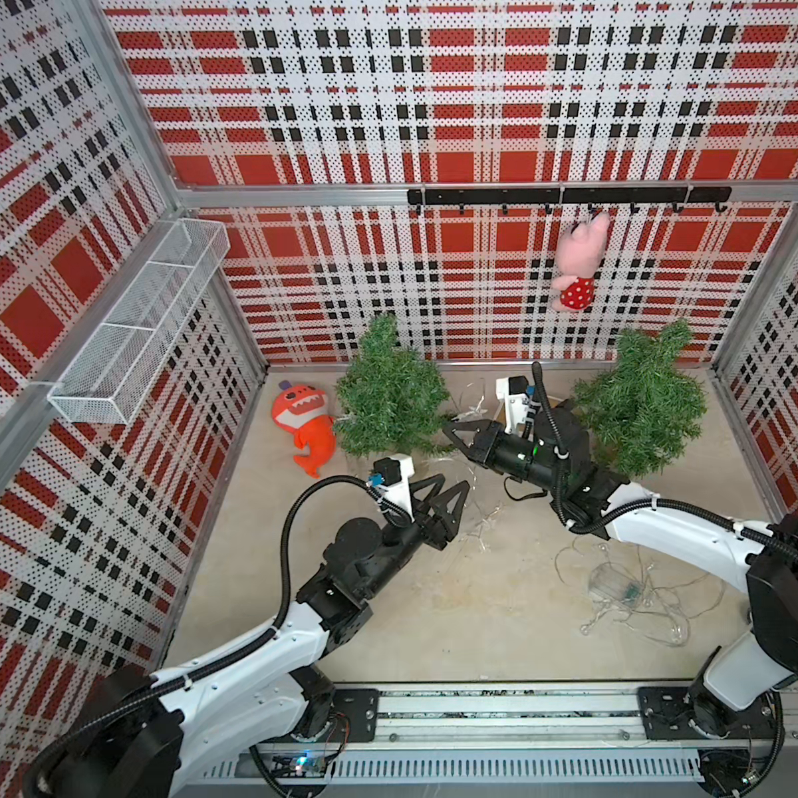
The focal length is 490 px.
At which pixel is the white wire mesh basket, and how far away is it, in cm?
(110, 382), 69.5 cm
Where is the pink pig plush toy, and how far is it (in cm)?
(582, 249), 91.8 cm
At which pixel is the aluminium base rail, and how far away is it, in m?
(515, 736), 0.739 m
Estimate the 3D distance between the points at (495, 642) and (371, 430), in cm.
41.7
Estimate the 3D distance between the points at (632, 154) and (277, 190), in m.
0.658
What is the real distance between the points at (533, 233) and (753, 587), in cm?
78.5
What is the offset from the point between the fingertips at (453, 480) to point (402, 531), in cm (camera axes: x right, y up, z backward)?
-6.8, -5.8, 8.3
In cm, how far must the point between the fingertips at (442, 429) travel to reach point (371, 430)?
12.6
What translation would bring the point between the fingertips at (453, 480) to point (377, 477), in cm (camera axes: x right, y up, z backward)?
-9.9, 1.8, 10.5
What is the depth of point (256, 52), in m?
0.755
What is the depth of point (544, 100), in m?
0.809
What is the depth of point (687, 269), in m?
1.076
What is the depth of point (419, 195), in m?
0.895
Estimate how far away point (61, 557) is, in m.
0.674
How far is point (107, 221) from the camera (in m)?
0.770
